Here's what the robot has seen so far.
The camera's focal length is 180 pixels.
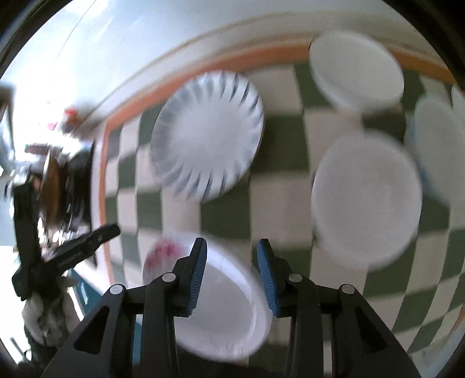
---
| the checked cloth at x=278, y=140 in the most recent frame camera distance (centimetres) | 21.9 |
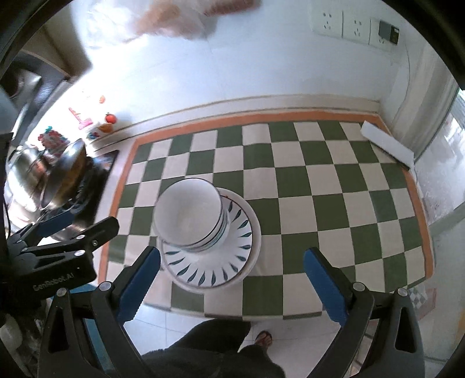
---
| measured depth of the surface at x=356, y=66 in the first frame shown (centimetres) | 15.3 |
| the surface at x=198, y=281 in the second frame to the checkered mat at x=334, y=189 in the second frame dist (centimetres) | 33.6 |
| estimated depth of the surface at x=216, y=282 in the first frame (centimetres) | 23.7 |
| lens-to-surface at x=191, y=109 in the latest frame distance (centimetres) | 52.0 |
